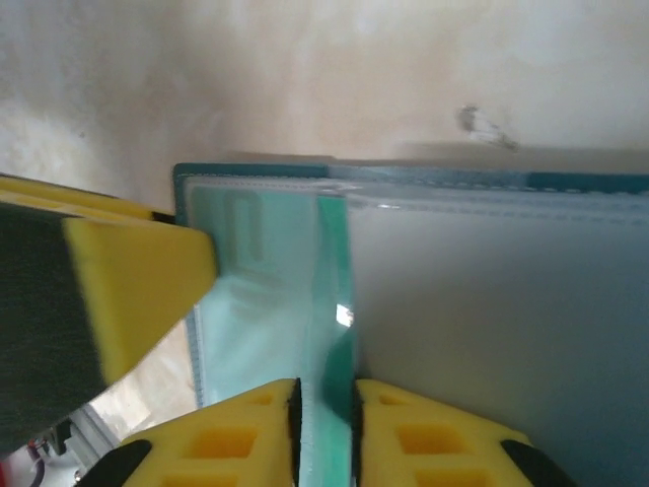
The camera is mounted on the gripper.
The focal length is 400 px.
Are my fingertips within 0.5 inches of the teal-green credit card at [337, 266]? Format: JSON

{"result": false}

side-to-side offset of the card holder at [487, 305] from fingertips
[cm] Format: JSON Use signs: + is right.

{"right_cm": 2.6}

